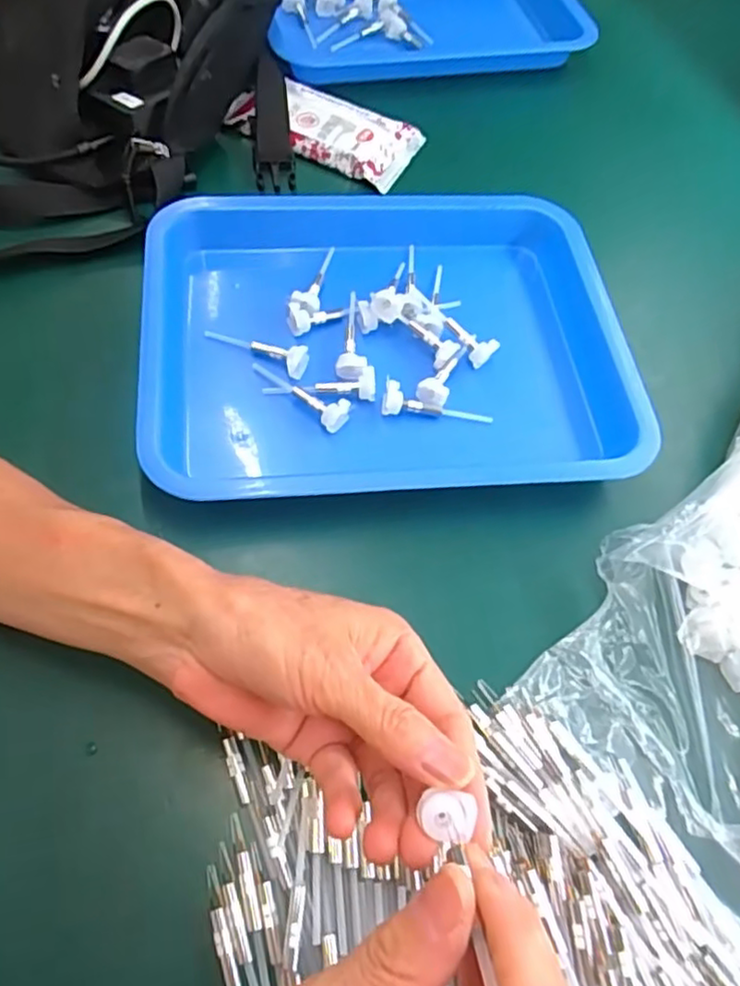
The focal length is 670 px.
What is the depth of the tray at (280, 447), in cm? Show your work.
Edge pixels: (137, 368), (639, 368)
Real size ≈ 30.1 cm
Size in the image = 639 − 137 = 502 px
Distance = focal length × real size ÷ size in the image = 670 × 30.1 ÷ 502 = 40.2 cm
